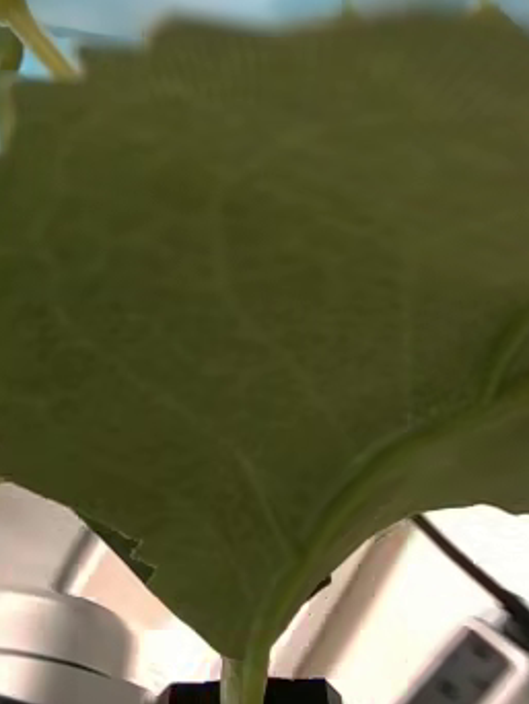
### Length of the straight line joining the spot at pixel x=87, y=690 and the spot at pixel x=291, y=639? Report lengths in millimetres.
387 millimetres

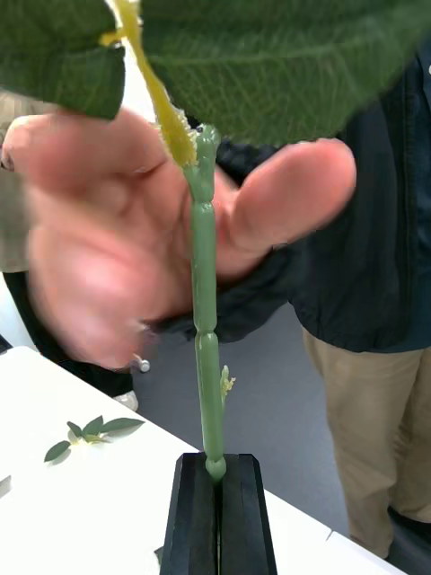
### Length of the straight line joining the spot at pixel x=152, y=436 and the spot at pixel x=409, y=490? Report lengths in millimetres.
627 millimetres

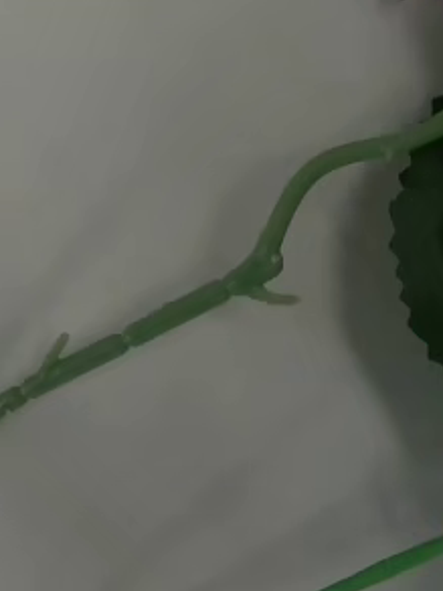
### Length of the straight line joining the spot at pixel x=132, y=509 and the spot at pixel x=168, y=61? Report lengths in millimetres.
128 millimetres

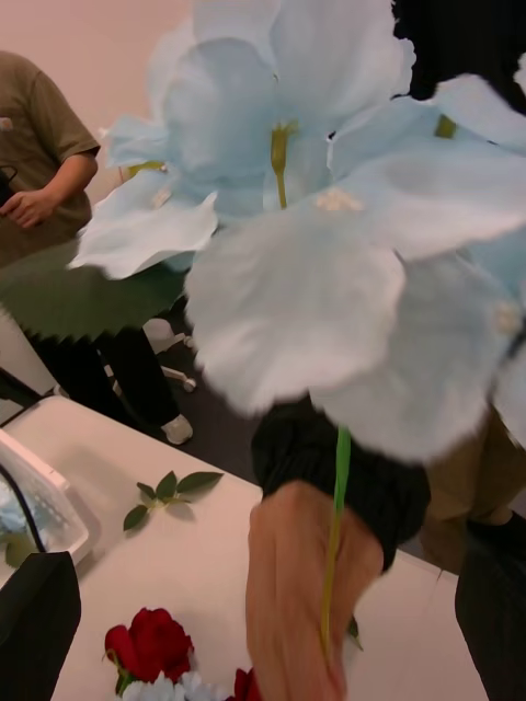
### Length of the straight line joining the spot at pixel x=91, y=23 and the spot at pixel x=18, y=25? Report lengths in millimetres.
341 millimetres

